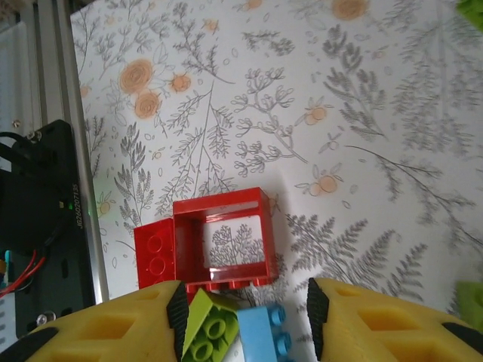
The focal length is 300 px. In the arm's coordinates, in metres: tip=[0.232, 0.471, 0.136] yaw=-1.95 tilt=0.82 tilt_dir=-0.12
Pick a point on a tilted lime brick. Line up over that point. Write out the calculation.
Tilted lime brick: pixel (211, 331)
Spot straight below the gripper: (292, 288)
Offset right in the image ~ -0.050 m
Offset up in the image ~ -0.025 m
Image right, in the arm's axes = (cos(yaw), sin(yaw)) = (cos(-1.95), sin(-1.95)) = (-0.370, -0.929)
Image up, in the arm's axes = (-sin(yaw), cos(yaw)) = (0.929, -0.370)
Move = offset right * image right + offset up * image up = -0.050 * (-0.370, -0.929) + (-0.025) * (0.929, -0.370) = (-0.005, 0.056) m
Goal = tip + move = (0.232, 0.471) + (-0.005, 0.056) = (0.227, 0.527) m
Distance to move = sqrt((-0.005)**2 + 0.056**2) = 0.056 m
Already lined up (within 0.02 m)? 0.056 >= 0.02, so no
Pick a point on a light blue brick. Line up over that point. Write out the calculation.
Light blue brick: pixel (261, 335)
Spot straight below the gripper: (292, 288)
Offset right in the image ~ -0.016 m
Offset up in the image ~ -0.025 m
Image right, in the arm's axes = (cos(yaw), sin(yaw)) = (cos(-1.95), sin(-1.95)) = (-0.370, -0.929)
Image up, in the arm's axes = (-sin(yaw), cos(yaw)) = (0.929, -0.370)
Move = offset right * image right + offset up * image up = -0.016 * (-0.370, -0.929) + (-0.025) * (0.929, -0.370) = (-0.017, 0.024) m
Goal = tip + move = (0.232, 0.471) + (-0.017, 0.024) = (0.215, 0.495) m
Distance to move = sqrt((-0.017)**2 + 0.024**2) = 0.029 m
Already lined up (within 0.02 m)? 0.029 >= 0.02, so no
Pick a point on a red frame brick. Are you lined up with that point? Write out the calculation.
Red frame brick: pixel (221, 206)
Spot straight below the gripper: (292, 288)
Offset right in the image ~ -0.039 m
Offset up in the image ~ 0.053 m
Image right, in the arm's axes = (cos(yaw), sin(yaw)) = (cos(-1.95), sin(-1.95)) = (-0.370, -0.929)
Image up, in the arm's axes = (-sin(yaw), cos(yaw)) = (0.929, -0.370)
Move = offset right * image right + offset up * image up = -0.039 * (-0.370, -0.929) + 0.053 * (0.929, -0.370) = (0.064, 0.017) m
Goal = tip + move = (0.232, 0.471) + (0.064, 0.017) = (0.296, 0.488) m
Distance to move = sqrt(0.064**2 + 0.017**2) = 0.066 m
Lined up (within 0.02 m)? 0.066 >= 0.02, so no
